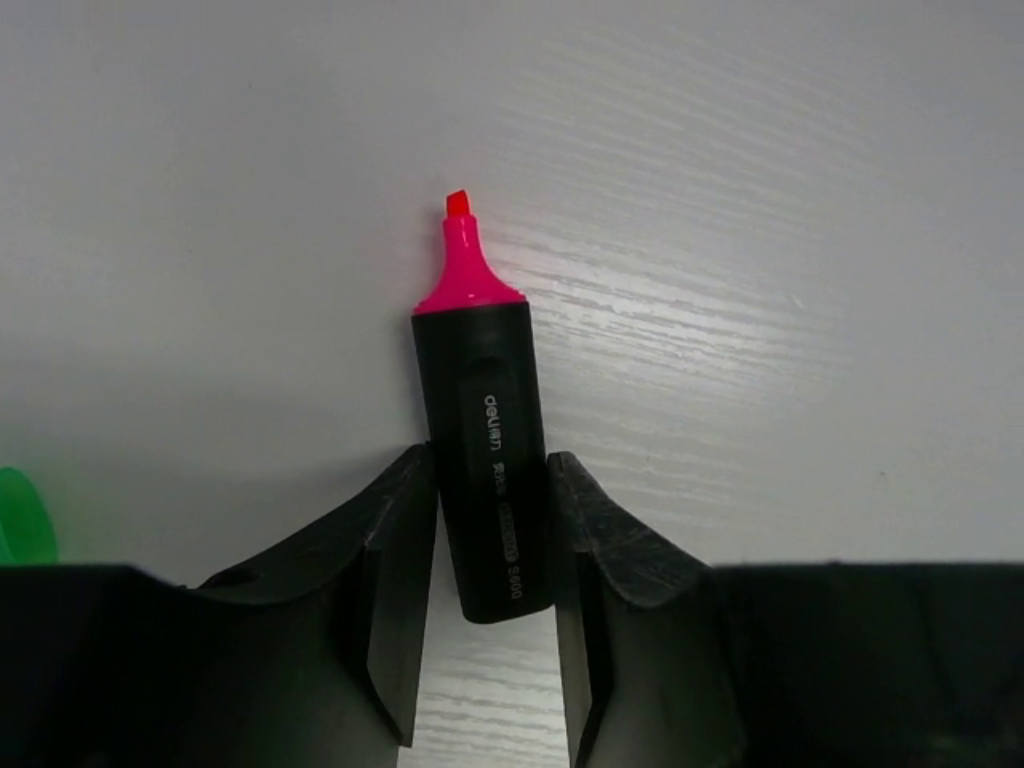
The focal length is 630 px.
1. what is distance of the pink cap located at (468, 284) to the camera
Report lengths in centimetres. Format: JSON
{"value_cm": 13.7}
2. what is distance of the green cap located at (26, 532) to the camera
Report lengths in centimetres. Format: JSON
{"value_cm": 12.5}
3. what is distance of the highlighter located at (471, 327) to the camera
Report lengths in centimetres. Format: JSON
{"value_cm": 13.4}
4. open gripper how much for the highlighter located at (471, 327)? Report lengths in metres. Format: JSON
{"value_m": 0.025}
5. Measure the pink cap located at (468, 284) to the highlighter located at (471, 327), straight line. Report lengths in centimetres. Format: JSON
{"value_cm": 1.0}
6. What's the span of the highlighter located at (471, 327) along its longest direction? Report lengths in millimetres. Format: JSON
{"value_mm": 96}
